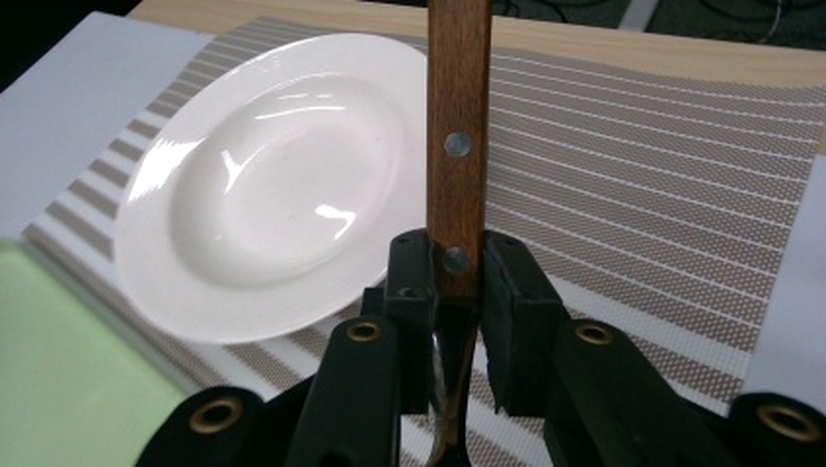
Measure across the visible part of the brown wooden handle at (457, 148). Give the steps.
True size ≈ 1.2 cm
Opposite edges: (426, 148), (485, 149)
Size in the image = √((485 − 426)² + (149 − 148)²) = 59 px
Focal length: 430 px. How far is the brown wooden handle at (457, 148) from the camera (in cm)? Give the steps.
Distance = focal length × true size / size in the image = 430 × 1.2 / 59 = 8.7 cm
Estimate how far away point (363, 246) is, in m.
0.209
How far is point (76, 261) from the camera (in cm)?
29.9
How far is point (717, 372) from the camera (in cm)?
16.7
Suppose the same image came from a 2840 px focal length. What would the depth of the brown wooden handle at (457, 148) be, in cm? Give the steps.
Distance = focal length × true size / size in the image = 2840 × 1.2 / 59 = 57.8 cm
